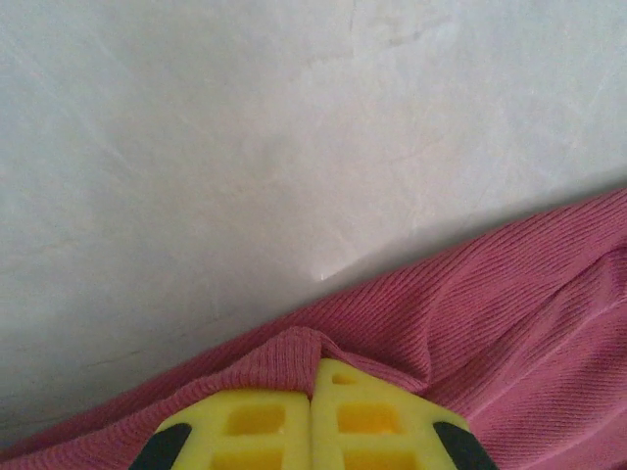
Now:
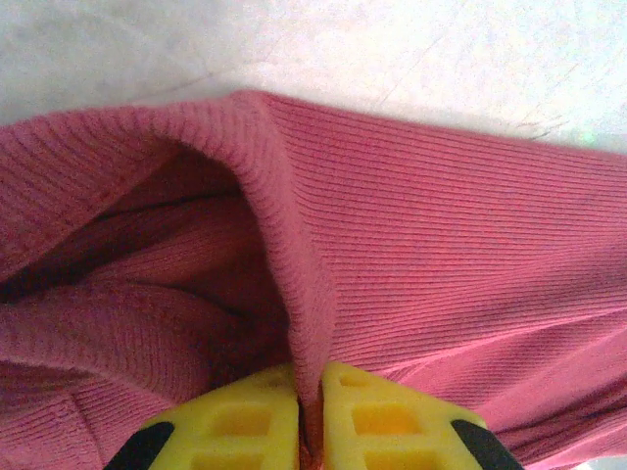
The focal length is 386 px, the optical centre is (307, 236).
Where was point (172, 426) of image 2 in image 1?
on the gripper
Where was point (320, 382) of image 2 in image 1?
on the gripper
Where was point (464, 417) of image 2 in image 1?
on the gripper
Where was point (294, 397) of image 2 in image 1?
on the gripper
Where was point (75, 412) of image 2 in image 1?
out of view
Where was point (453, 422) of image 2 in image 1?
on the gripper
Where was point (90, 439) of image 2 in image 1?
out of view
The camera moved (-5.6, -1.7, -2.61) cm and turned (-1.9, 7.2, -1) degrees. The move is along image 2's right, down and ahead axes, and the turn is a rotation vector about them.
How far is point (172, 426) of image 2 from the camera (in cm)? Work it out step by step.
In image 1: it moves with the camera, so can't triangulate
Depth by eye ≈ 6.2 cm
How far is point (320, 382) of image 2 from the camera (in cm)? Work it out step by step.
In image 1: it moves with the camera, so can't triangulate
Depth by eye ≈ 8.0 cm
